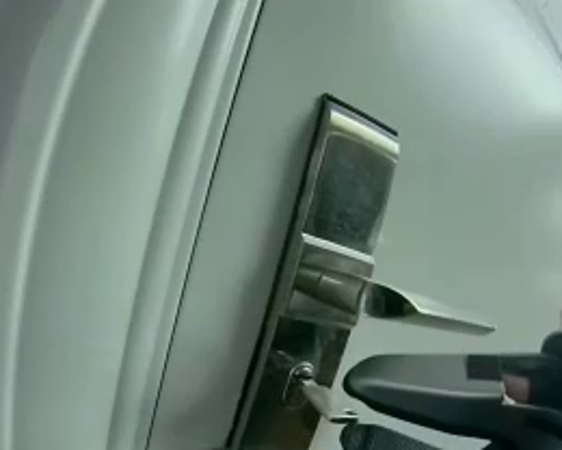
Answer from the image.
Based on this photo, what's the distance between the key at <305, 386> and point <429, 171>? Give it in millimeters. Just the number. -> 204
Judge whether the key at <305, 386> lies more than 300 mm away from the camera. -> no
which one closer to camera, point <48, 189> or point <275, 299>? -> point <48, 189>
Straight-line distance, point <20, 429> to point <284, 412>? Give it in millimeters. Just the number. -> 178
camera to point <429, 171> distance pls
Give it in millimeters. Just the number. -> 280
